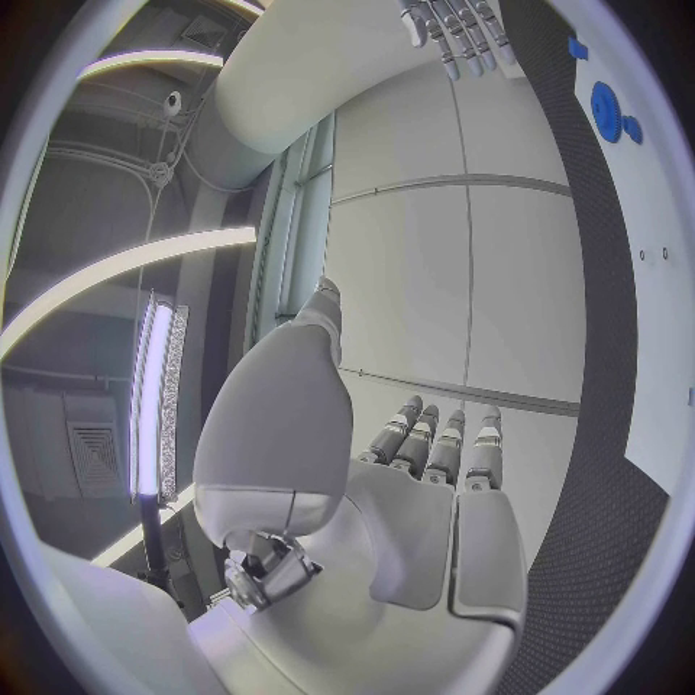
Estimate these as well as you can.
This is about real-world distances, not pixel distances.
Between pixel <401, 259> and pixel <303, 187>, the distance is 1.46 metres.
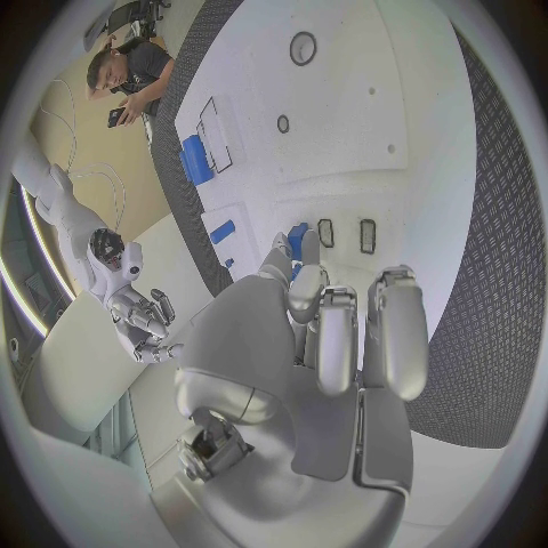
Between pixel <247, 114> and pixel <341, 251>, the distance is 0.14 metres.
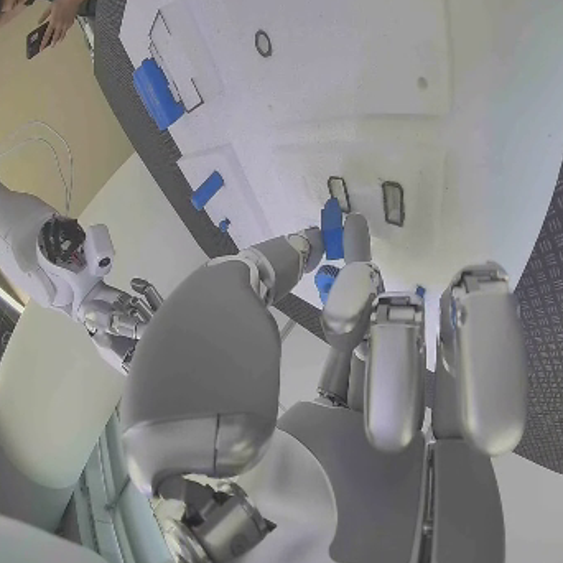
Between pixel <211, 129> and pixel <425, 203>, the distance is 0.19 metres.
